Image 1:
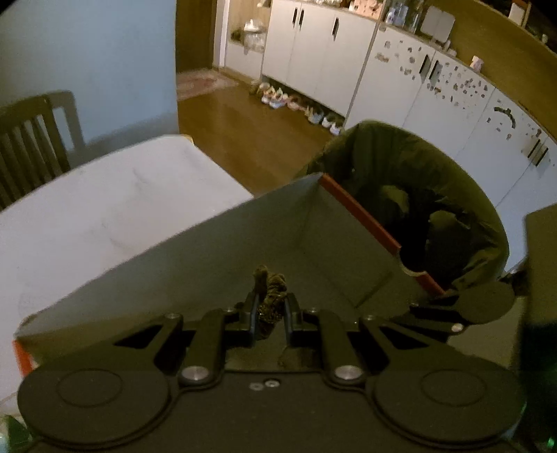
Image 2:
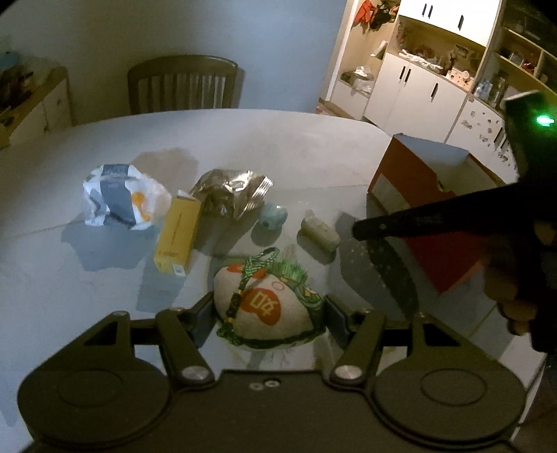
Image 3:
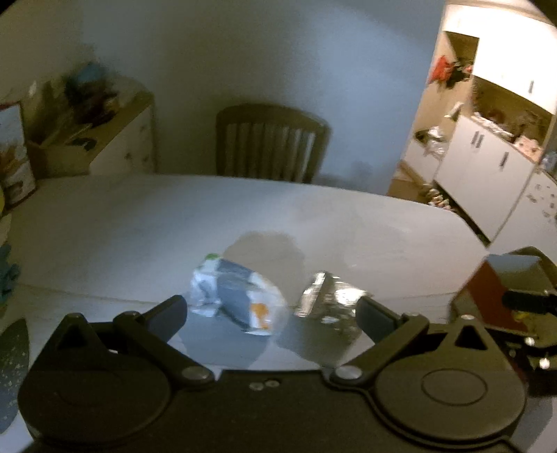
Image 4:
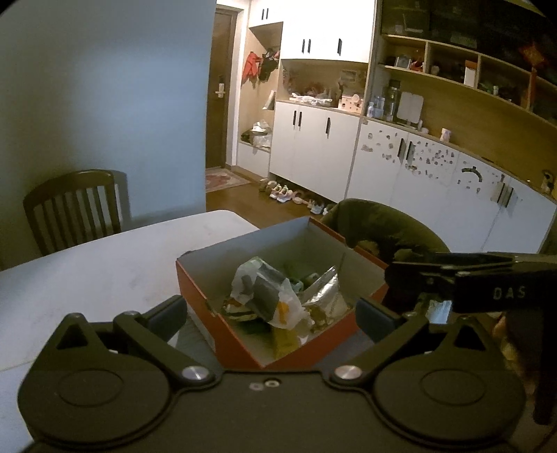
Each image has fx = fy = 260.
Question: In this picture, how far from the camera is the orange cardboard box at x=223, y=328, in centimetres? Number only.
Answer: 26.7

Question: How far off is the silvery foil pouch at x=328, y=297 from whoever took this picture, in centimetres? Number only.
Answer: 37.9

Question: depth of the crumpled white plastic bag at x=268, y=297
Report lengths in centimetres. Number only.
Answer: 34.3

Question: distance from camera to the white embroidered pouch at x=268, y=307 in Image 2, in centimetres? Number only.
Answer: 12.0

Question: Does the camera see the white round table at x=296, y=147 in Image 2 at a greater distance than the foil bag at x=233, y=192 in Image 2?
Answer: yep

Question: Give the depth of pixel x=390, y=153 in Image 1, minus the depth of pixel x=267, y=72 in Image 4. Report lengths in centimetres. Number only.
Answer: -204.9

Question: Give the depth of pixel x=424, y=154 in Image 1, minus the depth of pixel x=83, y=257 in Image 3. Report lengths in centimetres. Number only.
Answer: 15.5

